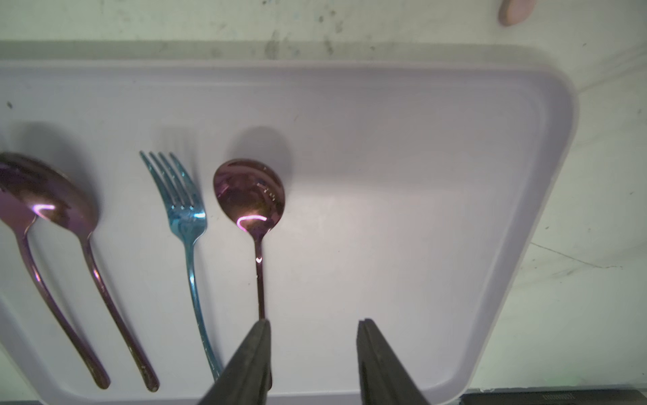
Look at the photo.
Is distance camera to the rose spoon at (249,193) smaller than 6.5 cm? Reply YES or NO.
NO.

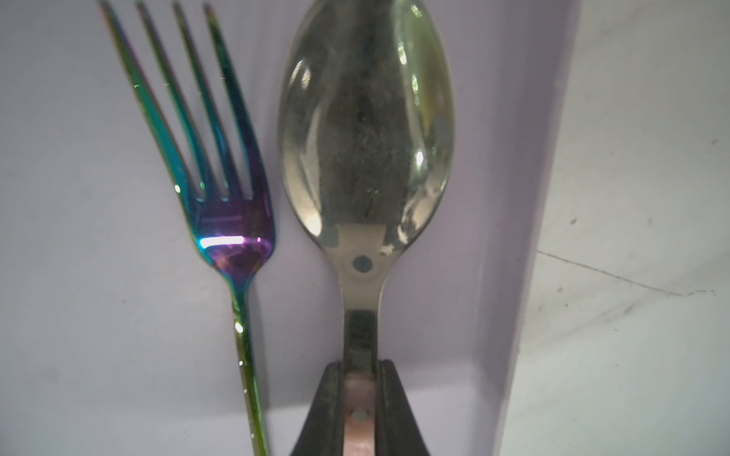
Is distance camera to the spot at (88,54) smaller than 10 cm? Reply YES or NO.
YES.

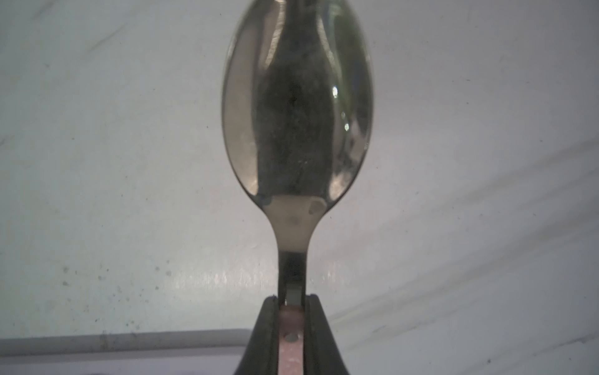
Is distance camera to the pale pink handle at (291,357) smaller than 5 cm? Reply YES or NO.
NO.

